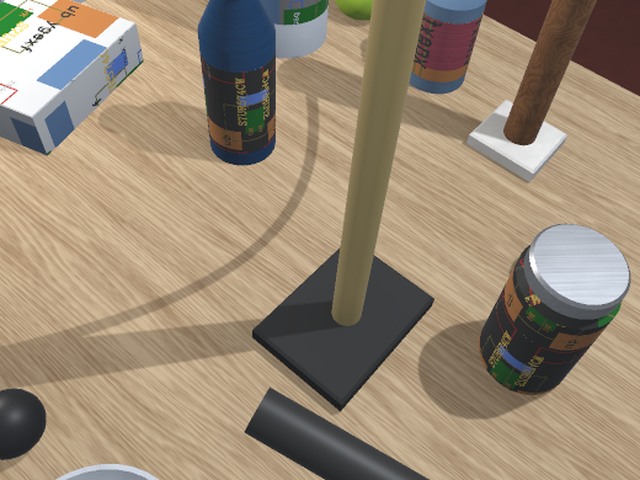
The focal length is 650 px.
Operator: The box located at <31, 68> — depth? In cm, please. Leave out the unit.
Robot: 54.6
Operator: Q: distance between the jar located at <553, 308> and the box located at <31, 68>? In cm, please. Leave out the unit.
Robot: 44.8
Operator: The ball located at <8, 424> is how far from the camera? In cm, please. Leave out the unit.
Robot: 38.6
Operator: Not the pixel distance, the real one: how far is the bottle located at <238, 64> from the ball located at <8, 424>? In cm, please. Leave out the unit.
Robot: 26.9
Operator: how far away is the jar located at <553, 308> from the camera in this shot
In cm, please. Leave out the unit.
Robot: 36.3
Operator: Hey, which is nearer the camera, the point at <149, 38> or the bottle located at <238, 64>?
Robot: bottle located at <238, 64>
